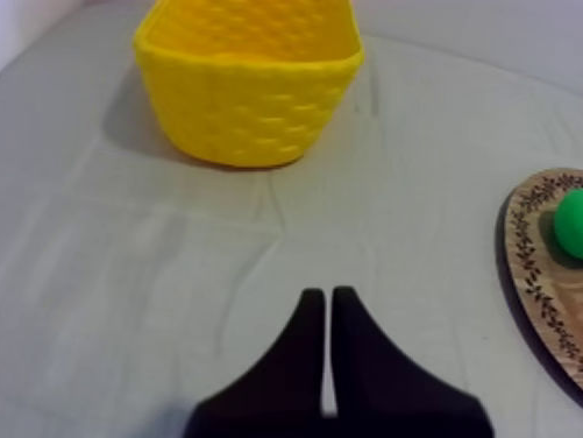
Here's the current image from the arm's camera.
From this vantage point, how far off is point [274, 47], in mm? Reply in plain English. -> The camera is 522mm from point [274, 47].
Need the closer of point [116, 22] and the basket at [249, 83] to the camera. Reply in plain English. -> It's the basket at [249, 83].
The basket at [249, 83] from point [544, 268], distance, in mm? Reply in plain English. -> I get 301mm.
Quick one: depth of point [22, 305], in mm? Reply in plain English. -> It's roughly 292mm from the lens.
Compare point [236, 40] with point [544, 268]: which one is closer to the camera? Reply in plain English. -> Looks like point [544, 268].
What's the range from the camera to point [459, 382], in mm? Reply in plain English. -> It's 290mm away.
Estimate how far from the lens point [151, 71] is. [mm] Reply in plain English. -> I'd say 336mm.
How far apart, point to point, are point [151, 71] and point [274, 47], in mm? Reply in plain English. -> Around 226mm.
